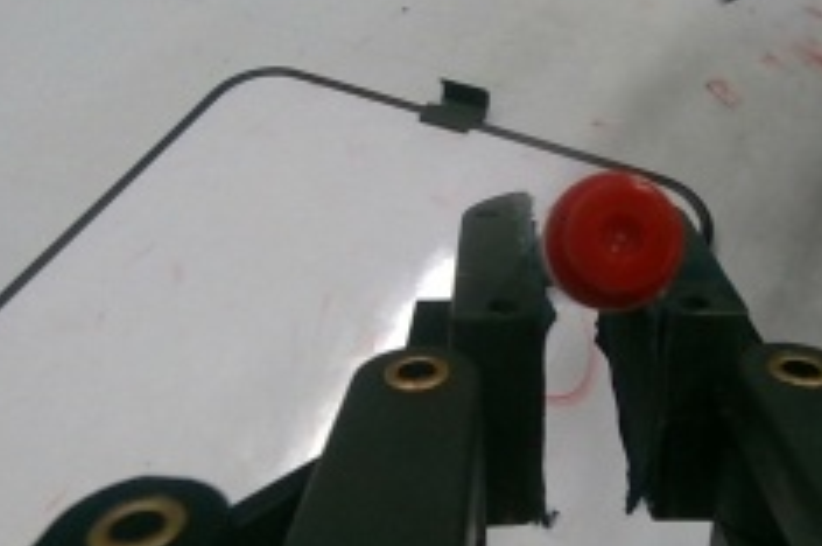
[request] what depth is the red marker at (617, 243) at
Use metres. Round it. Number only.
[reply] 0.09
